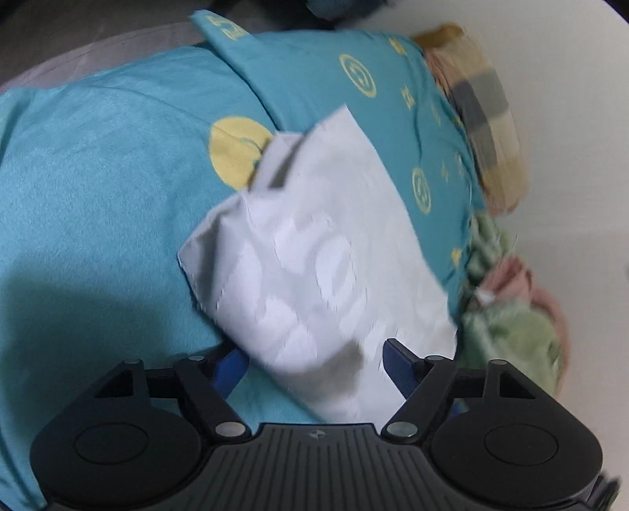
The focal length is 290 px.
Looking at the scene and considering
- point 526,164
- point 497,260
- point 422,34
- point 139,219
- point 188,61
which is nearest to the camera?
point 139,219

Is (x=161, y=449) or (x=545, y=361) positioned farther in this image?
(x=545, y=361)

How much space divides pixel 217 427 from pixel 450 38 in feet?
3.953

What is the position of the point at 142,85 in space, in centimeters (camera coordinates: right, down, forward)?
(-10.8, -11.7, 12.9)

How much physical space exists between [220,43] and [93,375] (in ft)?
0.805

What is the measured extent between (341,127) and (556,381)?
647 millimetres

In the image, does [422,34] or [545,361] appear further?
[422,34]

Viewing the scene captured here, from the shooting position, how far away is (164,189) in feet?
0.437

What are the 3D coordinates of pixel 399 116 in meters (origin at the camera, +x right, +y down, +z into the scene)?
(0.132, -0.257, 0.416)

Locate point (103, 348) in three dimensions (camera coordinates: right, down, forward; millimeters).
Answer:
(-96, 33, 103)

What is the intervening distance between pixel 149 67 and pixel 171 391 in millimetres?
200

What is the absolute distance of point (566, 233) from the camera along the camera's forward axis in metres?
1.097

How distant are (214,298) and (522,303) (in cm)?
62.4

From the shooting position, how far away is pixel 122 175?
116 mm

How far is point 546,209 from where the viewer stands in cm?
108.9

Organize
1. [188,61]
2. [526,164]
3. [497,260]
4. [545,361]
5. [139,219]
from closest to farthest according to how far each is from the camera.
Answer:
[139,219], [188,61], [545,361], [497,260], [526,164]

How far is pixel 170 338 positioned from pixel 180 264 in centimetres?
3.7

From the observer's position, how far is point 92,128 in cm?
10.4

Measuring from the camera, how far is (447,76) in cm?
70.6

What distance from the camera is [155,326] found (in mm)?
123

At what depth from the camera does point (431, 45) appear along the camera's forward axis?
74.5cm

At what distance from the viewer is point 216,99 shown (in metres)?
0.164
